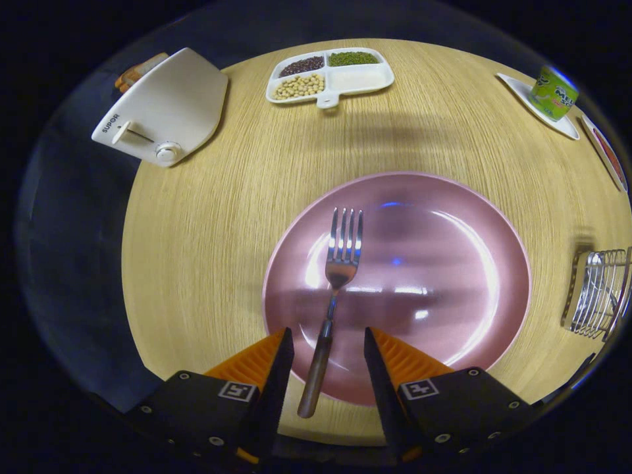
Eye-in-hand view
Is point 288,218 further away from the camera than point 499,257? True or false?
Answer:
true
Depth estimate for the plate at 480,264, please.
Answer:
13.4 cm
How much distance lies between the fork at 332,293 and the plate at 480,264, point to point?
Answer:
12.5 cm
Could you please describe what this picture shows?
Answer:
A wide-angle view from above a gripper shows a light wood-grain table with a large pink plate and a piece of cutlery, surrounded by a white appliance, a divided dish of beans, a green cup and a wire rack.
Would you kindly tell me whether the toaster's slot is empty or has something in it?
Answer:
The toaster has something brown, like bread, sticking out of it.
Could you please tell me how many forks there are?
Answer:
There is one fork.
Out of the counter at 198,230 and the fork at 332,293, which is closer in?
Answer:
the fork
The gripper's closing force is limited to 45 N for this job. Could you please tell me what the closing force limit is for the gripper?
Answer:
The closing force limit is 45 N.
